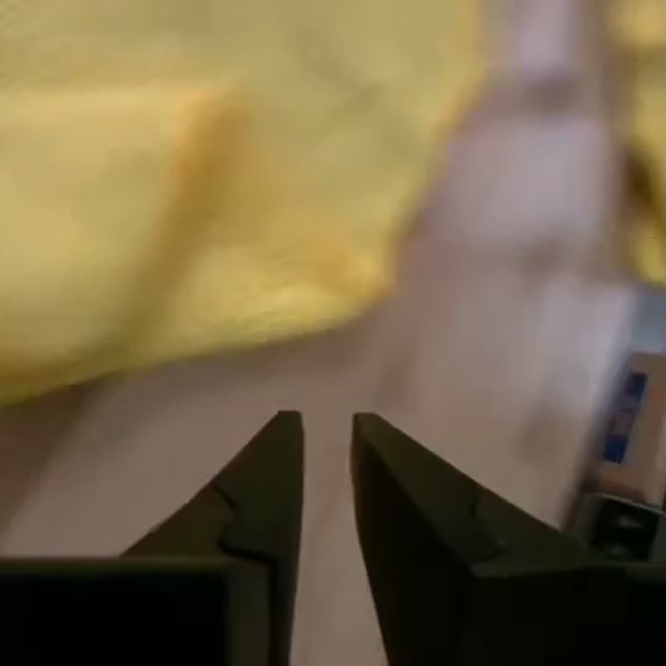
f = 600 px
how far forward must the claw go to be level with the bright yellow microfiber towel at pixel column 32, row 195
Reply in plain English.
The forward offset of the bright yellow microfiber towel at pixel column 32, row 195 from the gripper's fingertips along the approach axis is 0.9 centimeters.
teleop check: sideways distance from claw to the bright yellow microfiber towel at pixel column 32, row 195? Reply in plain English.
The lateral offset of the bright yellow microfiber towel at pixel column 32, row 195 from the gripper fingertips is 5.3 centimeters left.
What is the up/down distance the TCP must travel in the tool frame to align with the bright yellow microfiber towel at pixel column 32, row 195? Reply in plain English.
The up/down offset of the bright yellow microfiber towel at pixel column 32, row 195 from the tool axis, in the gripper's frame, is 4.3 centimeters up.
